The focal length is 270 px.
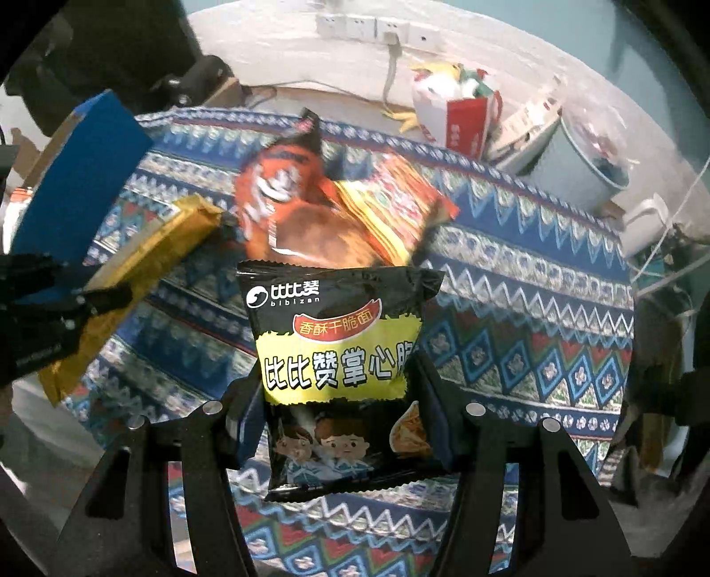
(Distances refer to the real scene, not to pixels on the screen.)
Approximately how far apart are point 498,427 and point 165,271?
0.233m

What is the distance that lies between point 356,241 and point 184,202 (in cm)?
14.7

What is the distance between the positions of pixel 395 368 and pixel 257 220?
0.131 m

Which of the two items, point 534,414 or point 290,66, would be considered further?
point 290,66

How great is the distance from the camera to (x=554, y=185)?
0.501 metres

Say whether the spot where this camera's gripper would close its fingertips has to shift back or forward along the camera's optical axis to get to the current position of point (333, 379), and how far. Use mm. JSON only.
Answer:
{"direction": "back", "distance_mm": 40}

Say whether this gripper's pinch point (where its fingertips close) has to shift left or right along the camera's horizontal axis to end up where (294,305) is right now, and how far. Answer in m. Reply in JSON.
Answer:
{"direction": "left", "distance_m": 0.020}

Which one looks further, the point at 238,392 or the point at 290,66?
the point at 290,66

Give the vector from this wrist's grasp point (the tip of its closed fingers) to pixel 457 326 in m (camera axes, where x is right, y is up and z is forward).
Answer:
(0.089, 0.005, 0.074)

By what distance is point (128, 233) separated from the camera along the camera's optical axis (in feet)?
0.742

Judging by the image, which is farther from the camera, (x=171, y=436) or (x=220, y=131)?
(x=220, y=131)

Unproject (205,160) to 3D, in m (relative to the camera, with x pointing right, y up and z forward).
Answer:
(-0.152, 0.139, 0.250)

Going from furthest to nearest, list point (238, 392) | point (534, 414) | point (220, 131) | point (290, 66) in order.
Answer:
point (290, 66), point (220, 131), point (534, 414), point (238, 392)

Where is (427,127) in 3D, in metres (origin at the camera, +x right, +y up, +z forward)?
(0.195, 0.372, 0.538)

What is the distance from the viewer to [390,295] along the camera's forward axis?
96mm

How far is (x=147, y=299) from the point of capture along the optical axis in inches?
8.49

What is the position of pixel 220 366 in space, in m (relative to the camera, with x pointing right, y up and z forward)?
(-0.101, -0.065, 0.202)

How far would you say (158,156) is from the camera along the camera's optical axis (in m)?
0.248

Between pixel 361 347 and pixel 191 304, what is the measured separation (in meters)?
0.189

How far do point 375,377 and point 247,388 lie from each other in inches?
1.74

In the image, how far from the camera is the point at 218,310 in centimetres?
21.6

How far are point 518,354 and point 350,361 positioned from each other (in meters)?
0.176

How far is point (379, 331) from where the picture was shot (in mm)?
93

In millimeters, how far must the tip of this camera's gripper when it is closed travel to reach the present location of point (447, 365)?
106

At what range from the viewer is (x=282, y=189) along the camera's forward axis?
169 mm

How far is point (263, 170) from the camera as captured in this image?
172 mm

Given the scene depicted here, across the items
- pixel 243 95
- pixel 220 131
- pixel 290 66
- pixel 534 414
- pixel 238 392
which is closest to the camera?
pixel 238 392
